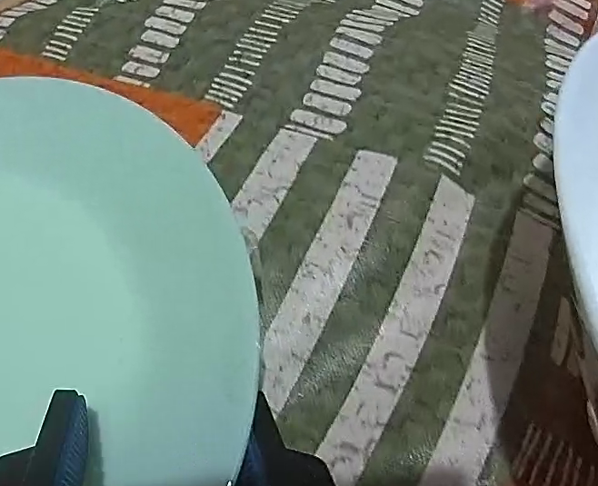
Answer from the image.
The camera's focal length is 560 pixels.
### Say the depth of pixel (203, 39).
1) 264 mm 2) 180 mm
2

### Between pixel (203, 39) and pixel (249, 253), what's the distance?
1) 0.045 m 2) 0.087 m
2

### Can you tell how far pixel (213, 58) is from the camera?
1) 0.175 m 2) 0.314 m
1

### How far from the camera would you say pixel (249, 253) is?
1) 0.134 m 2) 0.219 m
1

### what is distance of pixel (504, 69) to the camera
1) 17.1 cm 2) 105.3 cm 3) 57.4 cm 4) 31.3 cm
1

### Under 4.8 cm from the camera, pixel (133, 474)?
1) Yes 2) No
2

